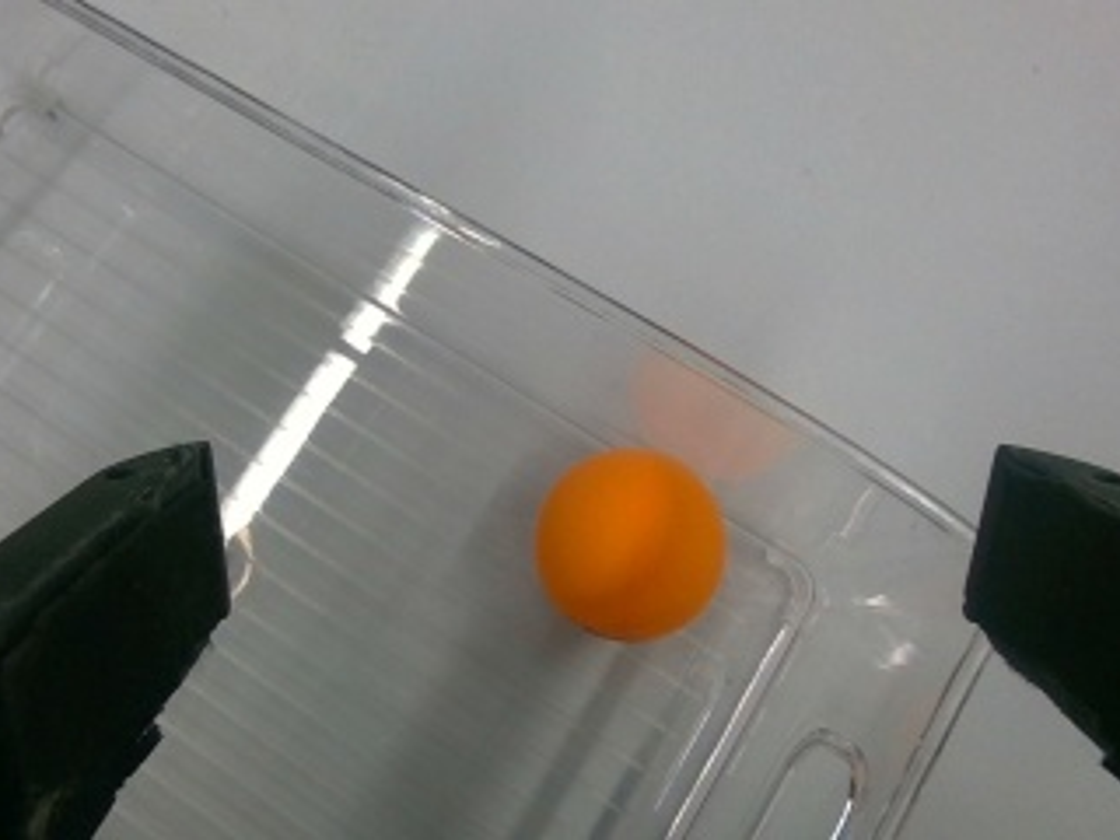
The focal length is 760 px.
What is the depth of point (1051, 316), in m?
0.202
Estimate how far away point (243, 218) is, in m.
0.210
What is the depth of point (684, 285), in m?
0.205
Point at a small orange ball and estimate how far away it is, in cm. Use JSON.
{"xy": [631, 540], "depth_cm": 14.9}
